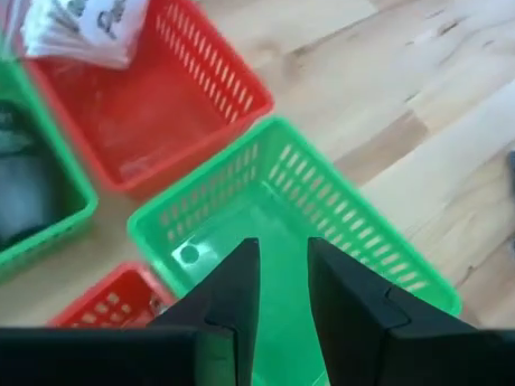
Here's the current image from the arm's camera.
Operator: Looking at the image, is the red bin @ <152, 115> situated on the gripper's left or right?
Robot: Confirmed: left.
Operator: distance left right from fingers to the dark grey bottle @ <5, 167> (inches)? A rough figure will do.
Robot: About 6 in left.
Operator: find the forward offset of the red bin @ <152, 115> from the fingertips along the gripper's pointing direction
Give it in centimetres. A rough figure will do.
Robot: Looks like 18 cm.
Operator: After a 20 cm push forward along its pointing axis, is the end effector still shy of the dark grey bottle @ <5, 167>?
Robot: no
